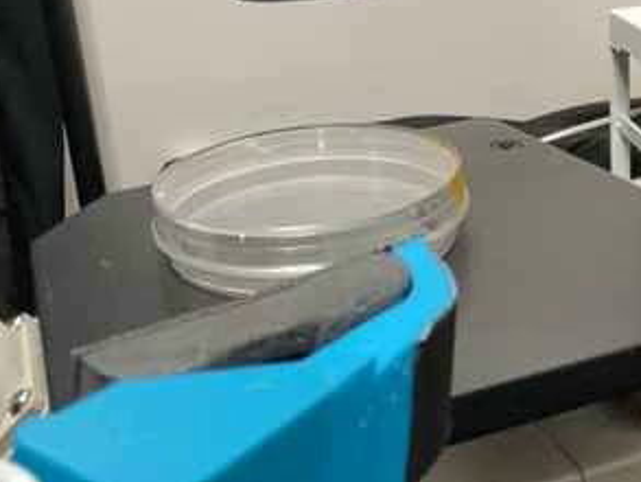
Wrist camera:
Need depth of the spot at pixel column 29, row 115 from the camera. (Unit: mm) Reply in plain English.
The camera sees the spot at pixel column 29, row 115 at a depth of 954 mm.
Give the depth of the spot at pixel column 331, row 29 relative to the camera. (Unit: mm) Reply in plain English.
The estimated depth of the spot at pixel column 331, row 29 from the camera is 985 mm.
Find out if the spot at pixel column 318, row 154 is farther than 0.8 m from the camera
No.
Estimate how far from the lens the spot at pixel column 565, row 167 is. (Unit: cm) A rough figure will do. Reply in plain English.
The distance from the camera to the spot at pixel column 565, row 167 is 33 cm.
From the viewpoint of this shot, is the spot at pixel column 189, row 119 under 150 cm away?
Yes.
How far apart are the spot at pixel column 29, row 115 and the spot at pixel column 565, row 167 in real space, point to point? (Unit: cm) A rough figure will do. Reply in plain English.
Straight-line distance, the spot at pixel column 29, row 115 to the spot at pixel column 565, row 167: 73 cm.
